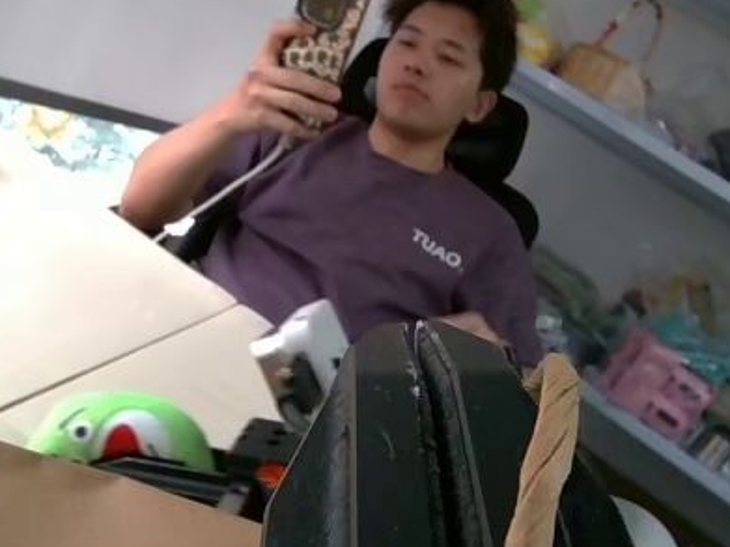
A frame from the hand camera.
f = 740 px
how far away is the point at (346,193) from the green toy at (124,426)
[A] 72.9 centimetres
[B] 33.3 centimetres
A
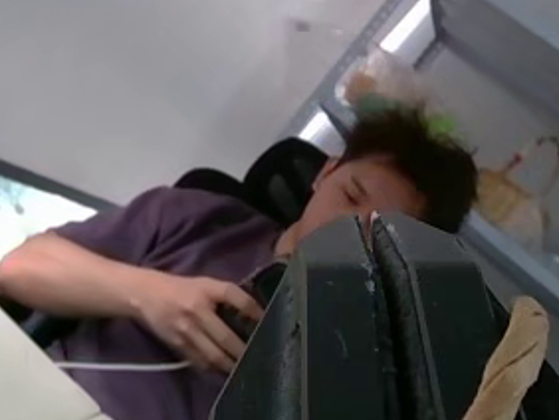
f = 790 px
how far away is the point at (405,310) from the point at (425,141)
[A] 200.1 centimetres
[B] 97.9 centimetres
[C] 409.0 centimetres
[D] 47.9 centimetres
B
